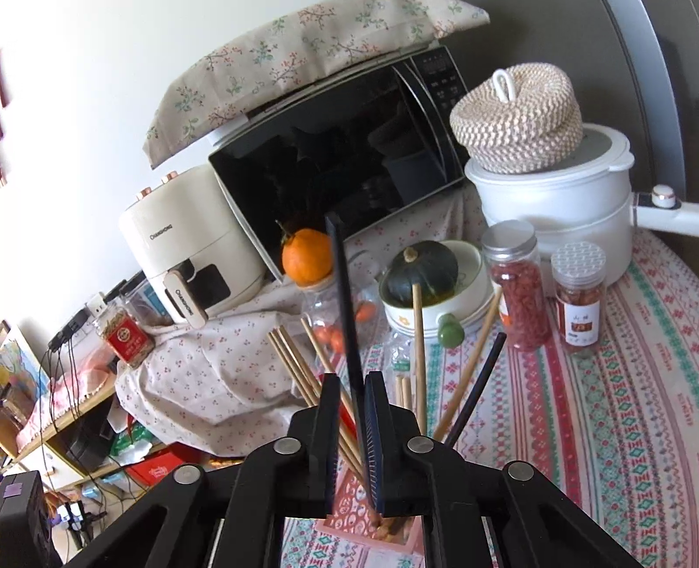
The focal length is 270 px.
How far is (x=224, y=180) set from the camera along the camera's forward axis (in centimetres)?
46.1

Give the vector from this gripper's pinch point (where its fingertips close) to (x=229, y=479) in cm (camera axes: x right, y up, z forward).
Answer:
(-3.3, -1.1, -6.1)

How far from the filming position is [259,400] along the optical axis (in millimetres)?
645

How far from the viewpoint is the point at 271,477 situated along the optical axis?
0.214 ft

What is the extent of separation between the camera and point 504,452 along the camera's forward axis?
263 mm

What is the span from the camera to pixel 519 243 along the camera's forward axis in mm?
274

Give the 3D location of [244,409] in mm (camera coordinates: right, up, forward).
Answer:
(-230, -250, 640)

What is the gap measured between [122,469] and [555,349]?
1.095 metres

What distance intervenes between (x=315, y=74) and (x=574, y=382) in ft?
1.767

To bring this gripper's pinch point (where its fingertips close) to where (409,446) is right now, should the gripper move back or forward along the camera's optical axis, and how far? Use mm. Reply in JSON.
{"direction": "back", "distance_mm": 52}

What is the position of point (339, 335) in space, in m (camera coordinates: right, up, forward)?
(-0.019, -0.065, 0.494)

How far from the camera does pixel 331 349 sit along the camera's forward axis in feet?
1.720

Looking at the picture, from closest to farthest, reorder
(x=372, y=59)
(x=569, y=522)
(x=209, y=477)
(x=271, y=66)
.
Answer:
(x=569, y=522)
(x=209, y=477)
(x=271, y=66)
(x=372, y=59)

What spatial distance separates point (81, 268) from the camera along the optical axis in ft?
2.463

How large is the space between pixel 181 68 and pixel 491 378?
98.9 centimetres

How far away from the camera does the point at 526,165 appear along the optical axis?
29.2 cm

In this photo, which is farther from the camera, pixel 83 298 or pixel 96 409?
pixel 83 298

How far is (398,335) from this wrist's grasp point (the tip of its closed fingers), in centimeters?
35.9

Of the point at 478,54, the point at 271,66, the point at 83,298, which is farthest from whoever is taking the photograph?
the point at 83,298

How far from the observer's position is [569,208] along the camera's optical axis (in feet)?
0.915

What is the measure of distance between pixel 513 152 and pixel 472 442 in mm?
303

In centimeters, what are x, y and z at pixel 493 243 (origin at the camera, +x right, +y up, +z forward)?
(14.0, 5.0, 29.2)

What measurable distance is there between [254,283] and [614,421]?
2.088 feet

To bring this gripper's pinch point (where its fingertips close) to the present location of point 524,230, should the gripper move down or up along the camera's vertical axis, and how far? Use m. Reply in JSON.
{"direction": "up", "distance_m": 0.100}

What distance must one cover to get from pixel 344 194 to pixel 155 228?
357 millimetres

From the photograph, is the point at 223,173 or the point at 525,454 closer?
the point at 525,454

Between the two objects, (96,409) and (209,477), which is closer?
(209,477)
